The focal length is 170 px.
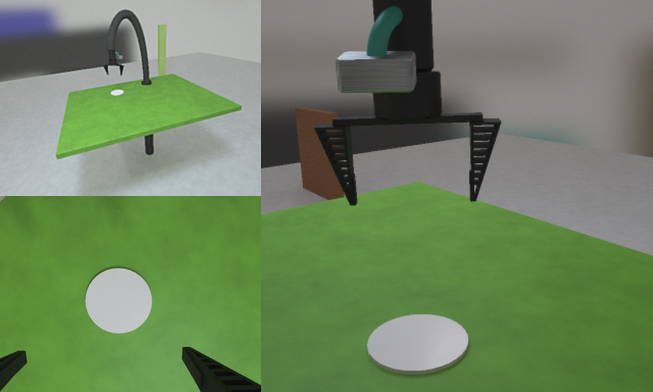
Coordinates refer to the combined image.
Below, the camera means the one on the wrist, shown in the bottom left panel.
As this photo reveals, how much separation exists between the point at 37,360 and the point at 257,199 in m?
0.397

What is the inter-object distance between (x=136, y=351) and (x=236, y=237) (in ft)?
0.728

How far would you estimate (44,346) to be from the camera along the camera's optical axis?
0.262m

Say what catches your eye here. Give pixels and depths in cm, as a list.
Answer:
- coaster [119,300]: 24.6 cm

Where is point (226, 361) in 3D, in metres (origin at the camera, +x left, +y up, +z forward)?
(-0.152, -0.107, 0.267)

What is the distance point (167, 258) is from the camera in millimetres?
240

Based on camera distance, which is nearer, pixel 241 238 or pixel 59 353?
pixel 241 238

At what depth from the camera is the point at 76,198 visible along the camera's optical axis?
226 mm

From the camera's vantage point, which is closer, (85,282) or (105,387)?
(85,282)

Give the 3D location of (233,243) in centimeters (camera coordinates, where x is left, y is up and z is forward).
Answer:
(-14.6, 7.1, 23.7)

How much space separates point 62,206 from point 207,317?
0.856 feet

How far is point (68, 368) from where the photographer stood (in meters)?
0.268

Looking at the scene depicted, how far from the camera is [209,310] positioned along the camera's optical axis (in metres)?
0.253

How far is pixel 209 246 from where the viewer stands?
0.237 metres

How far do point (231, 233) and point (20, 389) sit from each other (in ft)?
1.322

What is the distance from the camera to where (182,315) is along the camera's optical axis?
254 mm

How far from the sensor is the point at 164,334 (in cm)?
25.9
